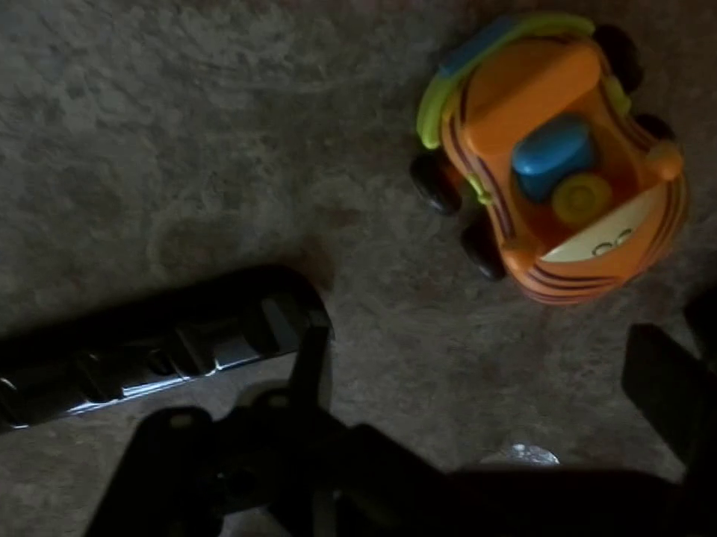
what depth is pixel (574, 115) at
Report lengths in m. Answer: 0.183 metres
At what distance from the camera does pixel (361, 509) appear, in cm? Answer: 8.5 centimetres
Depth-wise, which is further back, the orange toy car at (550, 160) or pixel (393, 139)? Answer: pixel (393, 139)
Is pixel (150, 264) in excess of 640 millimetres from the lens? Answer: no
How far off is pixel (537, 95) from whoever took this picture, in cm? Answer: 17.3 centimetres
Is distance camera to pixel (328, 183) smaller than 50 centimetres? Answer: yes
